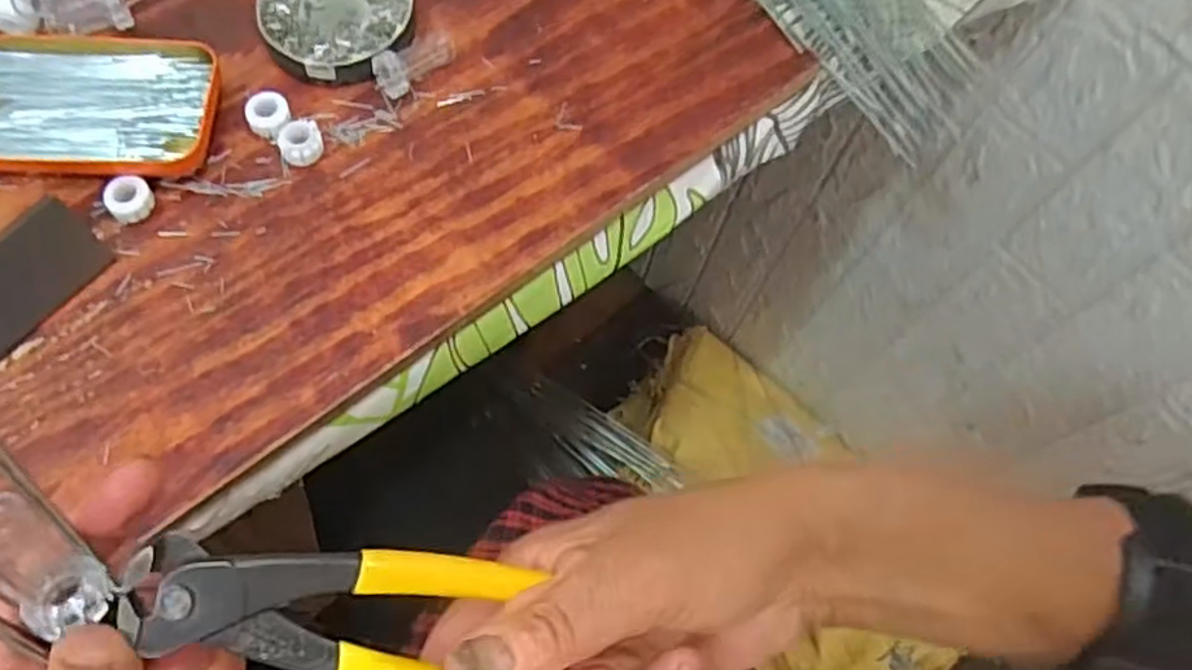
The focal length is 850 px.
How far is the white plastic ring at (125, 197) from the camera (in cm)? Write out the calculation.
Endpoints: (101, 199), (155, 199)
Real span: about 2.6 cm
Span in the image = 155 - 101 = 54 px
Distance = focal length * real span / span in the image = 850 * 2.6 / 54 = 40.9 cm
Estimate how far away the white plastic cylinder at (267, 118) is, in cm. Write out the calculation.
Endpoints: (282, 94), (251, 130)
Real span: about 2.4 cm
Span in the image = sqrt((282 - 251)^2 + (130 - 94)^2) = 48 px
Distance = focal length * real span / span in the image = 850 * 2.4 / 48 = 42.5 cm
